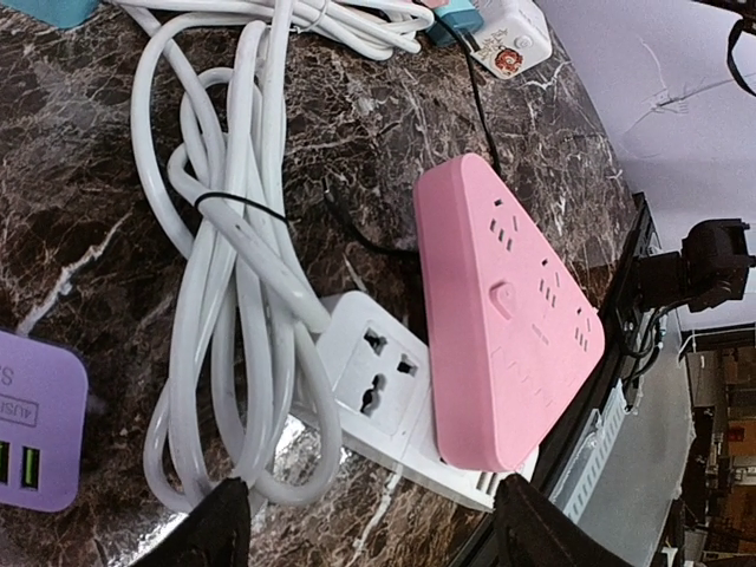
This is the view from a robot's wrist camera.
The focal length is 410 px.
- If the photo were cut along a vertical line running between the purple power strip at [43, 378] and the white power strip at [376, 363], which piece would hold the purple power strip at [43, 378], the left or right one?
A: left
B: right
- A
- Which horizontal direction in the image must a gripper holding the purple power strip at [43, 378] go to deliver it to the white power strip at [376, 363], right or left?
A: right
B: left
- A
